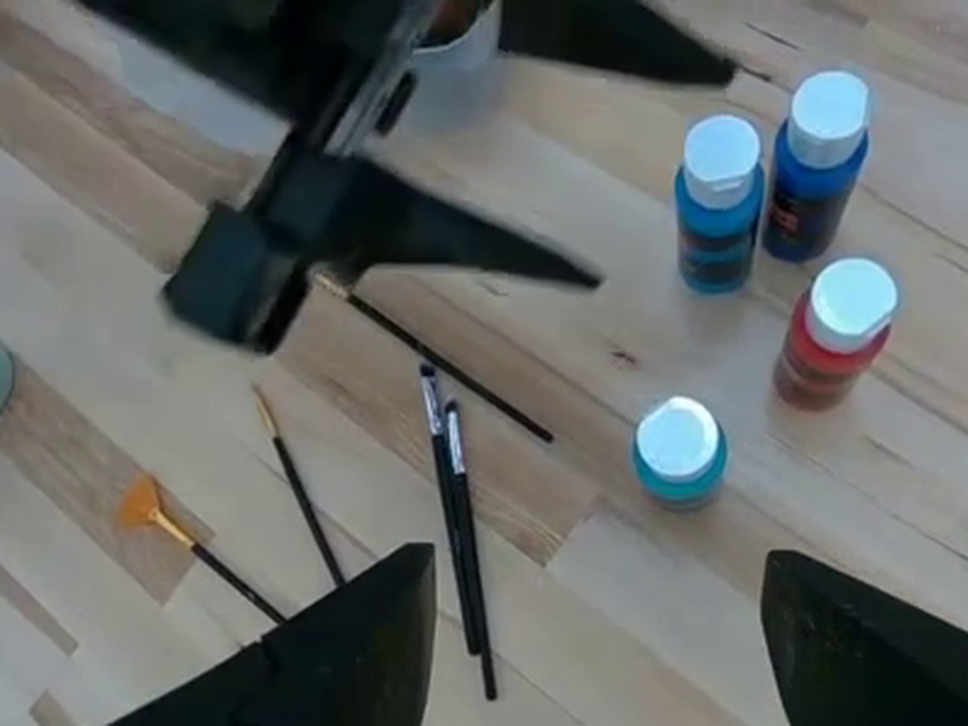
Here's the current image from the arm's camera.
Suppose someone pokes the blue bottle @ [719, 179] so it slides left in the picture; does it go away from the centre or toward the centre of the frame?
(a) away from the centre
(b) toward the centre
b
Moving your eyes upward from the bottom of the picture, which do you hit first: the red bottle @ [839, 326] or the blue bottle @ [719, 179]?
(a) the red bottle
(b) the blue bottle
a
